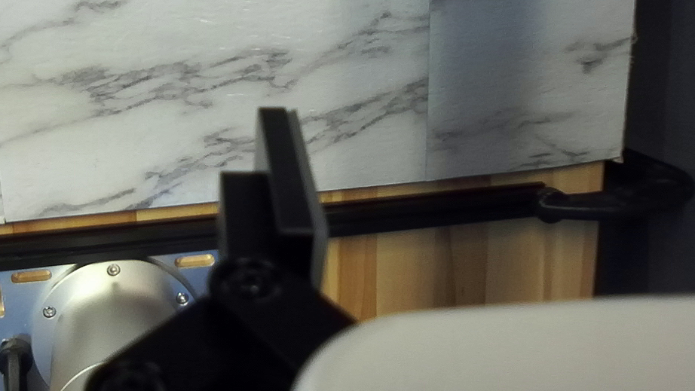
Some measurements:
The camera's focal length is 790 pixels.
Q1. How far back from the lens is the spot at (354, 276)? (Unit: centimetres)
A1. About 62.7 cm from the camera.

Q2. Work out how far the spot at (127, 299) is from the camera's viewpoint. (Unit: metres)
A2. It's roughly 0.504 m from the lens.

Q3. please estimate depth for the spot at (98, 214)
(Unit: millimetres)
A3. Depth: 542 mm.

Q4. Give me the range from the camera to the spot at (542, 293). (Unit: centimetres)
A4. The spot at (542, 293) sits about 68.3 cm away.

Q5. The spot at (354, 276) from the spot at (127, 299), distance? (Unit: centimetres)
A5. Estimated: 19.0 cm.

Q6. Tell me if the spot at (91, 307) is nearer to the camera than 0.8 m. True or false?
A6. true

